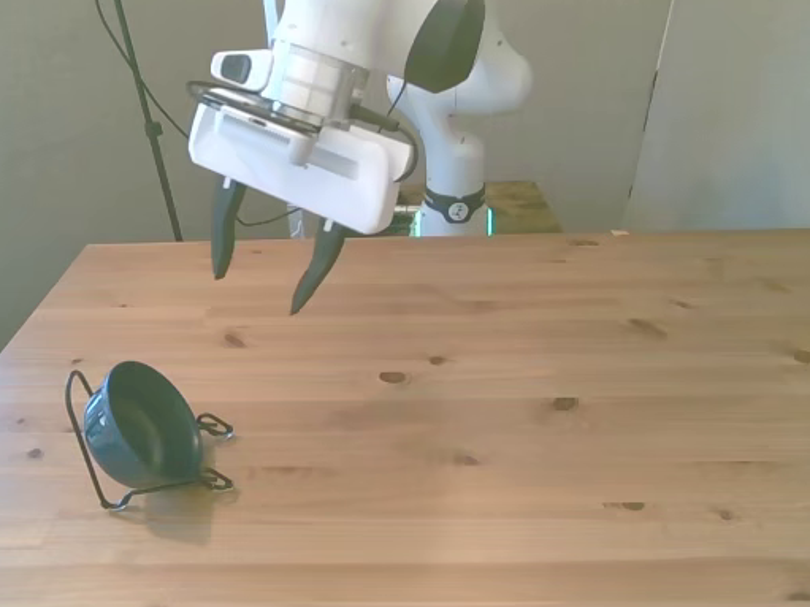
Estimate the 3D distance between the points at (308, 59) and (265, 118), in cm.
6.9
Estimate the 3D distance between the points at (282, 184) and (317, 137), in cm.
5.2
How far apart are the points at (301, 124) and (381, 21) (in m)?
0.10
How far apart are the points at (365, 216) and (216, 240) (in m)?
0.16
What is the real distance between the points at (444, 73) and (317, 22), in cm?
13.5
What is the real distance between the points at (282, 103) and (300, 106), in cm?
1.4
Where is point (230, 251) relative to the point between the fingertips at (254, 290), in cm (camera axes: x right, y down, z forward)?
-2.5, -3.8, 1.2
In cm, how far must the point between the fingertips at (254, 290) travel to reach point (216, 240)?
5.8
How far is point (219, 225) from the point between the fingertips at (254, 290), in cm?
6.8
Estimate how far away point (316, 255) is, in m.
0.54
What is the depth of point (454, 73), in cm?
55.5
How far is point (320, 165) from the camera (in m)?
0.51
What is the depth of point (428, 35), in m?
0.54
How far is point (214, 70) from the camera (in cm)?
52.2
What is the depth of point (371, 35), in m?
0.49
